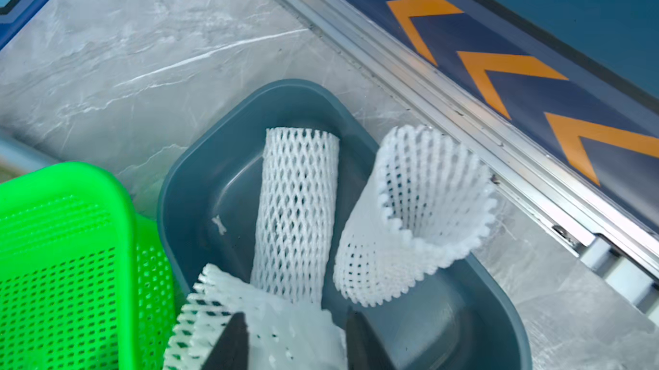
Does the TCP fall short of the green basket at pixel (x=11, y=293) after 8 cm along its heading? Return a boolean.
true
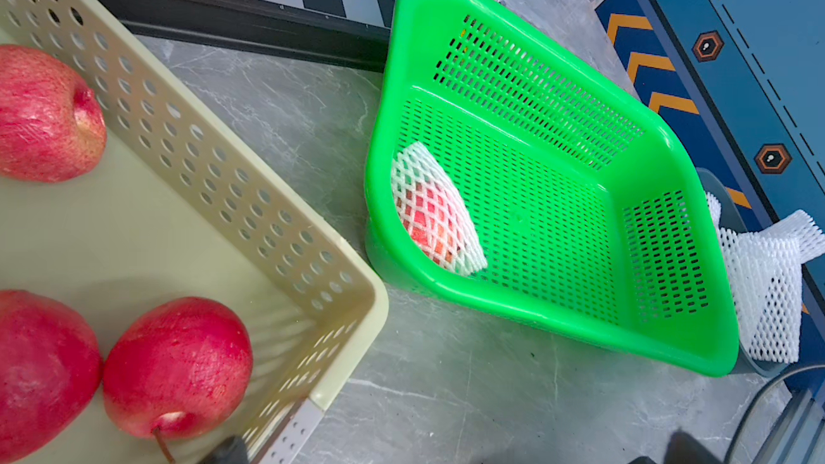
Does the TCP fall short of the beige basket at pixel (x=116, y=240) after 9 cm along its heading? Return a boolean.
true
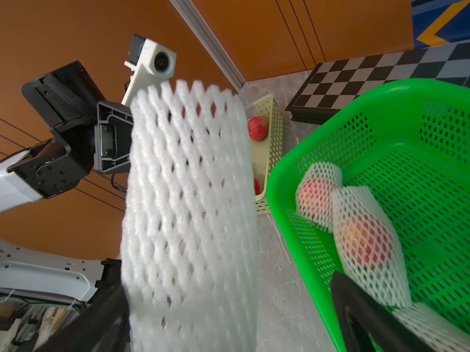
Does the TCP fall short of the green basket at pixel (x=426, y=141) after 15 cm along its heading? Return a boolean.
true
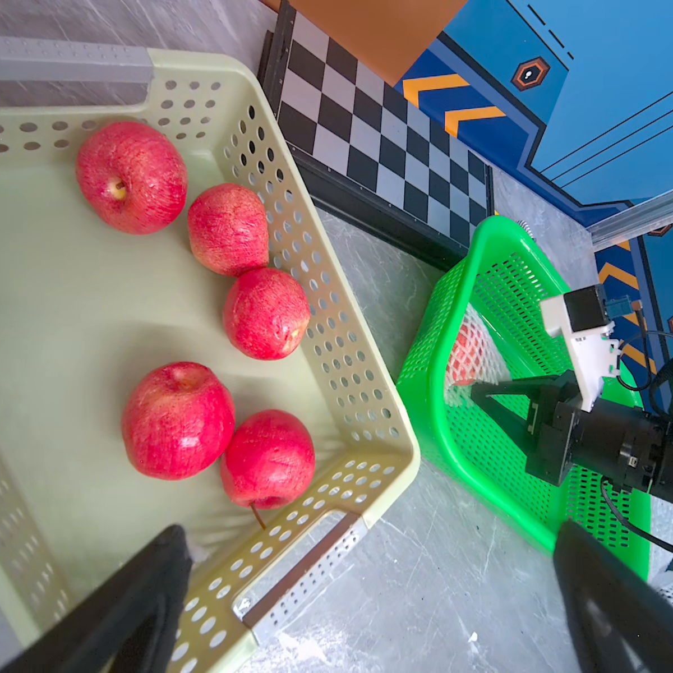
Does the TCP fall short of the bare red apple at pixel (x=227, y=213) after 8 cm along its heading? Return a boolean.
true
